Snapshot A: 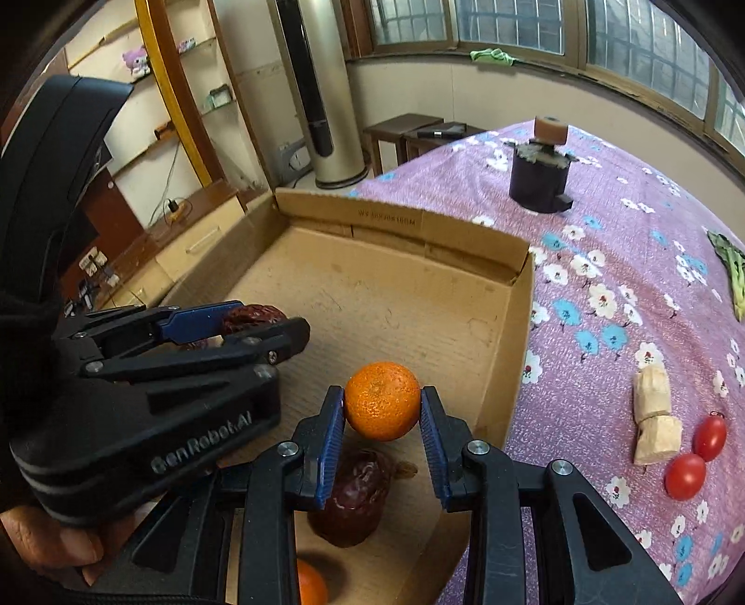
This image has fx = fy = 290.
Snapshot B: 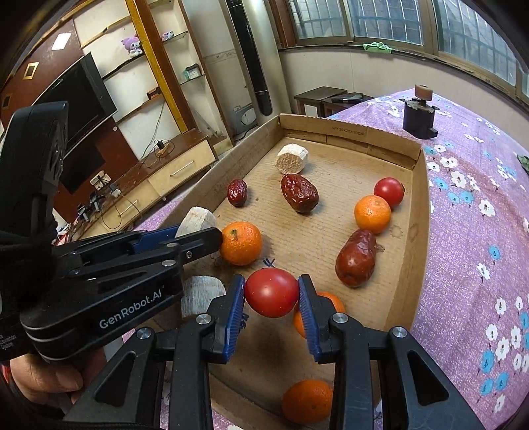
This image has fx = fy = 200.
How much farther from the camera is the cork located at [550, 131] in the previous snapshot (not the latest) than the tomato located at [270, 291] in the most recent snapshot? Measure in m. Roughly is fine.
0.07 m.
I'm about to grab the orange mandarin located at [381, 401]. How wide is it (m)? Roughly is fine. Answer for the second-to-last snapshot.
0.03 m.
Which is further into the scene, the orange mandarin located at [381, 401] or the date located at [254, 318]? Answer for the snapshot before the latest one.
The date.
